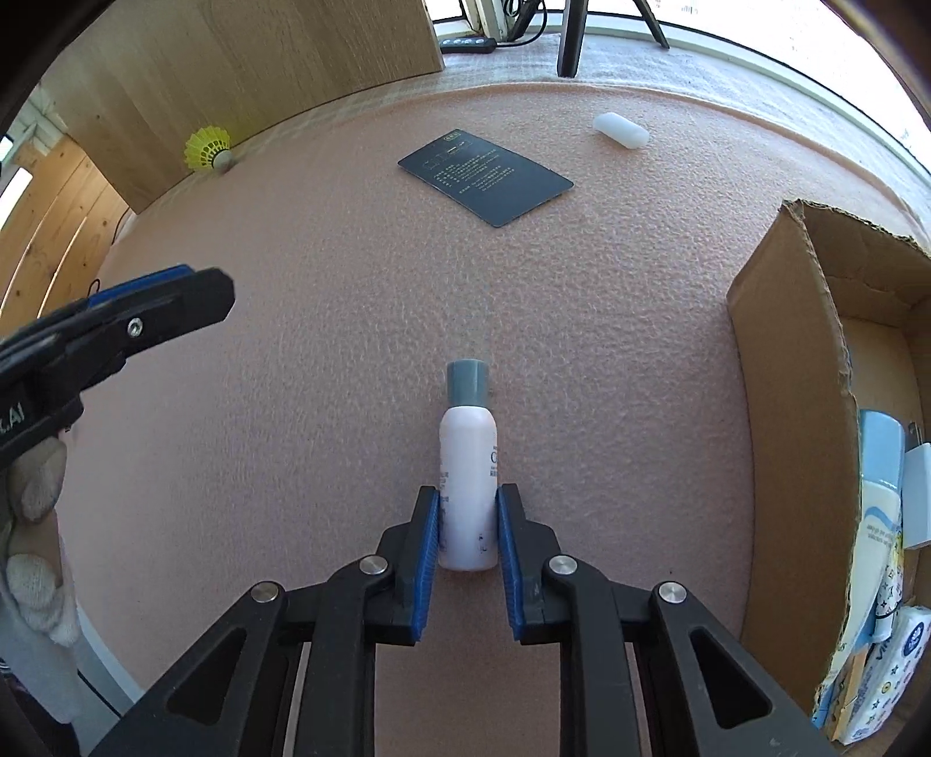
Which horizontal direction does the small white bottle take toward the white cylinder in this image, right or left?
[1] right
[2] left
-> 1
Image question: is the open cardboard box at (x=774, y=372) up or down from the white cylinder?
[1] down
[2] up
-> 1
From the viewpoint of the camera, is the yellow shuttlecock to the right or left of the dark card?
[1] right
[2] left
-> 2
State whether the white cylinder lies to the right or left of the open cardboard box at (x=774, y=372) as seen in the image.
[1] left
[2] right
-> 1
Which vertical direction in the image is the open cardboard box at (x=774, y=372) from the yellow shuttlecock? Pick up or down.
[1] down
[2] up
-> 1
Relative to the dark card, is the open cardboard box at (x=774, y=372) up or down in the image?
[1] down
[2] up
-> 1
